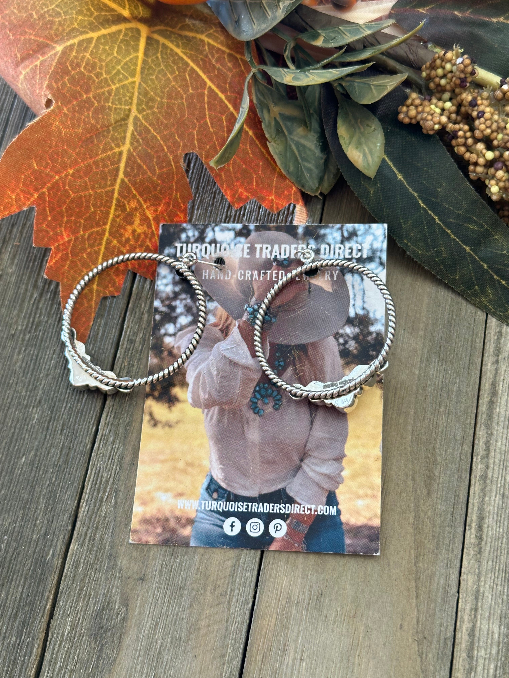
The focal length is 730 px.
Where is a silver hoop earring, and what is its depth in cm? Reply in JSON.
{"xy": [359, 373], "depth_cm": 26.6}
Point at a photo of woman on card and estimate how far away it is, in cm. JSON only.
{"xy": [250, 419], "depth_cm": 26.8}
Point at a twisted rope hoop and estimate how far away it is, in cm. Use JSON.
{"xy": [115, 262], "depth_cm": 28.4}
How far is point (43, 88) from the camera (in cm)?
27.4
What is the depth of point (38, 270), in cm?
29.7
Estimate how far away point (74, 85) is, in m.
0.274
